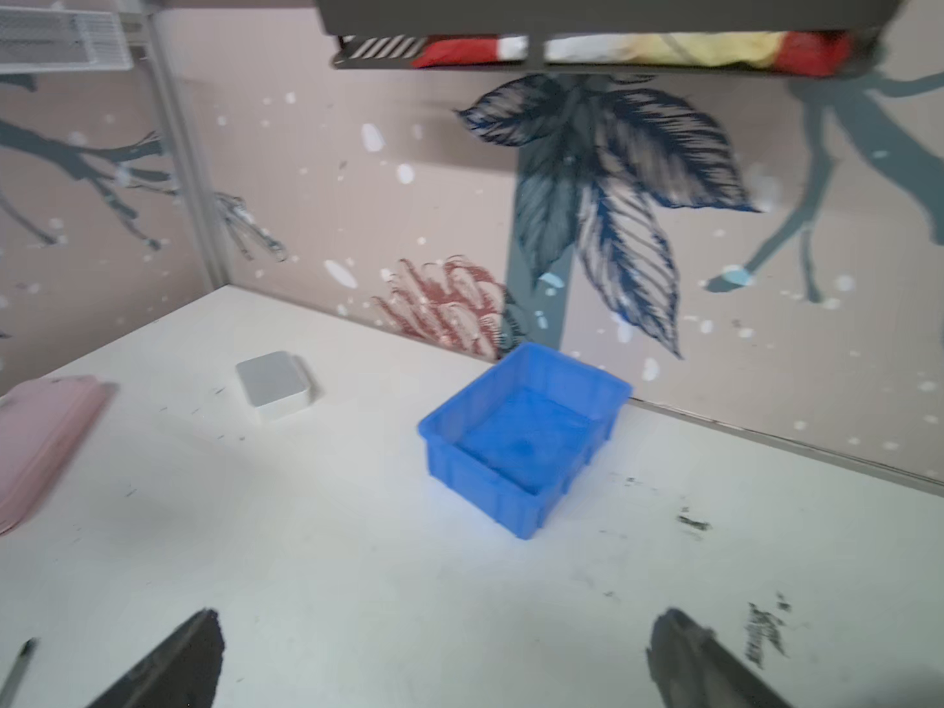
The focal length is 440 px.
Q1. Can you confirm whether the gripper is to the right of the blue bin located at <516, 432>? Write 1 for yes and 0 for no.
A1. 0

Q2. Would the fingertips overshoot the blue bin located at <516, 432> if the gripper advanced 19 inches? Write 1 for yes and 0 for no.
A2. 1

